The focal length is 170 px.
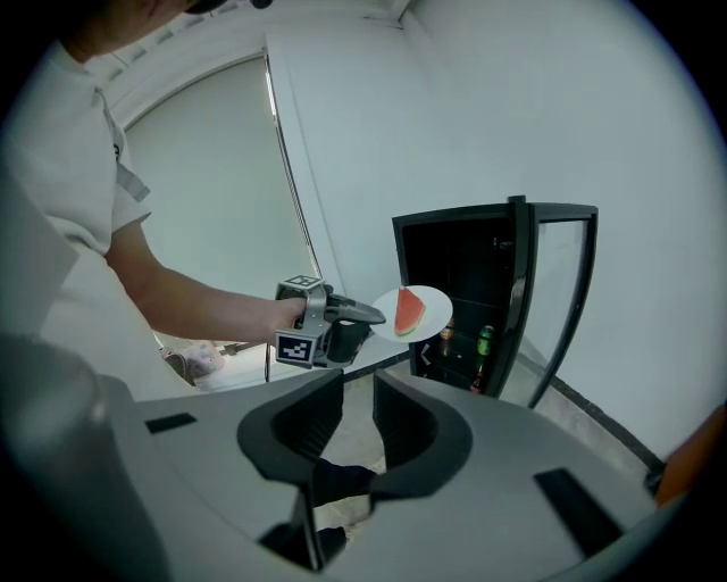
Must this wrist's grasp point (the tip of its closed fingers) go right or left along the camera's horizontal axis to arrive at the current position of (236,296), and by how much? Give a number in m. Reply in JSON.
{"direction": "left", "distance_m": 0.178}

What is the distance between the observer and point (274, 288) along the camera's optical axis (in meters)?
1.052

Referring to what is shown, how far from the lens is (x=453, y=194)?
0.985 m

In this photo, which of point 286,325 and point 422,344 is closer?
point 286,325

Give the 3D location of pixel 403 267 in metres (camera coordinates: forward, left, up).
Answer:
(0.592, -0.142, 0.076)

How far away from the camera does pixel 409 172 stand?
883 millimetres

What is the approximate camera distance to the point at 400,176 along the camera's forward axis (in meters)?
0.881

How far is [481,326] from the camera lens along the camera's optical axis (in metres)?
0.676

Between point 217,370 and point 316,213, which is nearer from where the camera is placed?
point 316,213

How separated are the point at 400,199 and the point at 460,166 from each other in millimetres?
542

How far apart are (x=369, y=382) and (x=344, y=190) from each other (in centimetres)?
127.6

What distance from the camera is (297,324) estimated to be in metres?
0.240

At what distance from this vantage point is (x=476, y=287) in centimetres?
66.6

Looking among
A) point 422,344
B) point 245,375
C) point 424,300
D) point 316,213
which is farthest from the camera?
point 245,375

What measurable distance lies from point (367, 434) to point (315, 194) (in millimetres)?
1370

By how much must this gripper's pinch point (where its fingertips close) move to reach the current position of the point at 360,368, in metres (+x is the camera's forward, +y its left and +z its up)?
(1.109, 0.013, -0.542)

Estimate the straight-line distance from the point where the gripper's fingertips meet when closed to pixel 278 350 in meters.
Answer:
0.148

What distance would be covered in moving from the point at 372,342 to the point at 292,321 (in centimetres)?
99.9

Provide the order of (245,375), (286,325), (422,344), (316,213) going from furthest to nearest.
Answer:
1. (245,375)
2. (316,213)
3. (422,344)
4. (286,325)

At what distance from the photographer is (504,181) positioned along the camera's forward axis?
0.717 m

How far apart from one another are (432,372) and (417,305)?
2.401 feet

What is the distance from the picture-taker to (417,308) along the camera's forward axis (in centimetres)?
27.6

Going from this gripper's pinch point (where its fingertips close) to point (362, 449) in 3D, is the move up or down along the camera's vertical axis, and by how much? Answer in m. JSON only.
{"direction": "down", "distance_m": 0.839}

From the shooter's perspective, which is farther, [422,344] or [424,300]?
[422,344]

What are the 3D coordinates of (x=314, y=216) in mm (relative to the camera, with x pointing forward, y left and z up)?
(845, 259, 382)

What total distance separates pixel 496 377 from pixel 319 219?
39.44 inches

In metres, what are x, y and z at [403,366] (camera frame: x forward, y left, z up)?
(1.253, -0.315, -0.602)
